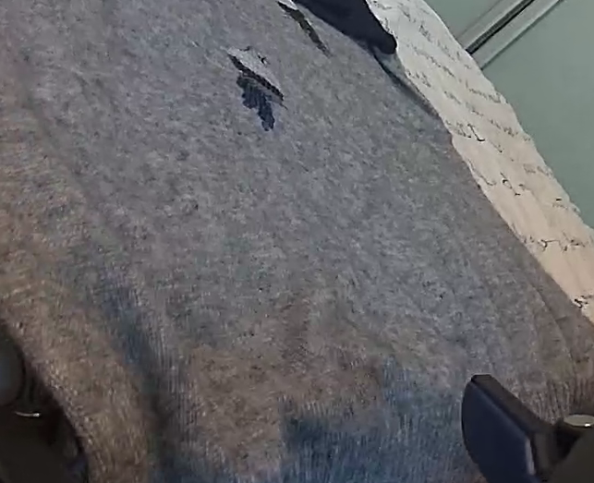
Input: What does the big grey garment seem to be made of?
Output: Soft knitted yarn
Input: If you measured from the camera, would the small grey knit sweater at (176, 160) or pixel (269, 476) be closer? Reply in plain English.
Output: Pixel (269, 476), by the look of it.
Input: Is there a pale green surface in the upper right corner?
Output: Yes, a pale green surface shows in that corner.
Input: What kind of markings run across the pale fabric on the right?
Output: Dark, handwriting-like script
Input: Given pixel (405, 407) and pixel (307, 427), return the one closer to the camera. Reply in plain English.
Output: Pixel (307, 427) is the nearer one.
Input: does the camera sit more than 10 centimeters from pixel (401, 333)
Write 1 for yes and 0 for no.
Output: 1
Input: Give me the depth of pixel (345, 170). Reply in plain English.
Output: Its depth is about 31.4 centimeters.
